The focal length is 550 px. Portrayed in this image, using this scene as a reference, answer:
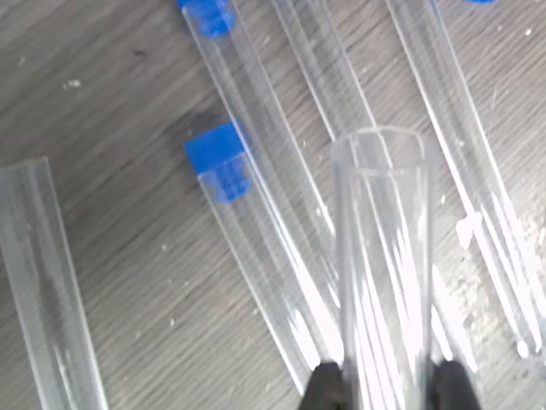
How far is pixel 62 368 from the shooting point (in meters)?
0.18

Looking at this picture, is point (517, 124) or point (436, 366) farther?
point (517, 124)

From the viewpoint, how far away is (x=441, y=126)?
0.18m

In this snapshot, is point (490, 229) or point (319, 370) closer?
point (319, 370)

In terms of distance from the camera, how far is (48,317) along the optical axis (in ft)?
0.59

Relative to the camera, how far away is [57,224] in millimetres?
178

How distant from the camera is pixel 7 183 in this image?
0.577 ft

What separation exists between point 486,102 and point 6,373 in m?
0.17

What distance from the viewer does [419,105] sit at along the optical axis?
17.7cm

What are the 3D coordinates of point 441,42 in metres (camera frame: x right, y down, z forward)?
(0.056, -0.050, 0.169)

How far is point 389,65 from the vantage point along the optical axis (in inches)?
6.91

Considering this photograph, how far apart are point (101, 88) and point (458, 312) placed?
0.437ft

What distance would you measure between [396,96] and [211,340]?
92 mm

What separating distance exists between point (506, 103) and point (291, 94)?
0.247 ft

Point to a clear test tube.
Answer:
[383,224]

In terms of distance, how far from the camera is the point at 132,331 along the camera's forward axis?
18.4 centimetres

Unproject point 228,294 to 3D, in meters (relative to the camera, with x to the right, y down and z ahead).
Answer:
(-0.012, 0.024, 0.184)
